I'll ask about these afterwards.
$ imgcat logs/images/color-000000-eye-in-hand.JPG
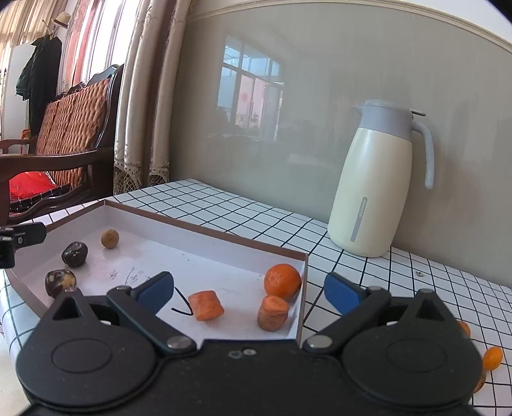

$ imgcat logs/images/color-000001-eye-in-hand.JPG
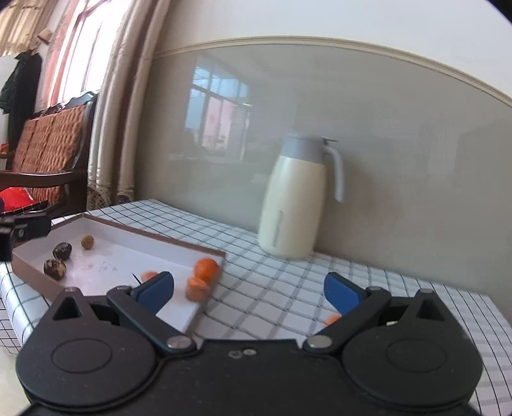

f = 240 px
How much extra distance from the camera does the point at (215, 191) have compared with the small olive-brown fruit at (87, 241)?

by 13.0 inches

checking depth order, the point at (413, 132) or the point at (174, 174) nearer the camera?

That would be the point at (413, 132).

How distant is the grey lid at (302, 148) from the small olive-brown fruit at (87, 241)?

They're about 18.3 inches apart.

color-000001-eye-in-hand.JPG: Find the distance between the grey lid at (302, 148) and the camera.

Around 18.6 inches.

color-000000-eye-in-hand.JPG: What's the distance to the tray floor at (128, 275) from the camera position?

Depth: 10.3 inches.

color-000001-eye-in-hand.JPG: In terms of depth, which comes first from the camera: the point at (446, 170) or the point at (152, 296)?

The point at (152, 296) is the nearer one.

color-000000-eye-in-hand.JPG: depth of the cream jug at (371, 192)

14.0 inches.

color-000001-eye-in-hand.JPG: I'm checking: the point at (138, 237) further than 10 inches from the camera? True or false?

True

